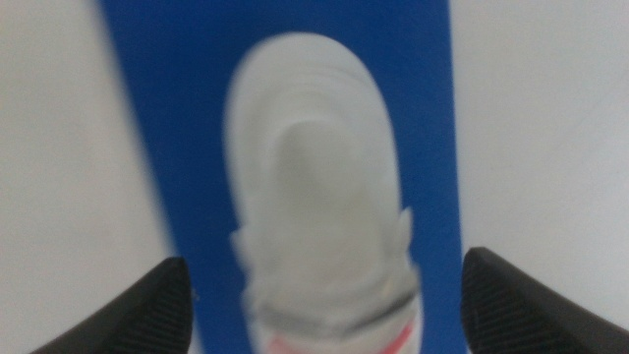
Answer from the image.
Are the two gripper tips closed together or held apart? They are held apart.
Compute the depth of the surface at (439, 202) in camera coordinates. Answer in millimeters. 155 mm
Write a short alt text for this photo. Blurred view of a glossy whitish object against a blue strip, with dark gripper tips in the lower corners.
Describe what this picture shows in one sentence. A blurry close-up shows a pale, shiny, see-through-looking object with a bit of red at its lower end, in front of a blue strip with whitish areas on both sides and dark gripper tips at the bottom corners.
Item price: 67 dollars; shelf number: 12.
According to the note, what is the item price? The item price is 67 dollars.
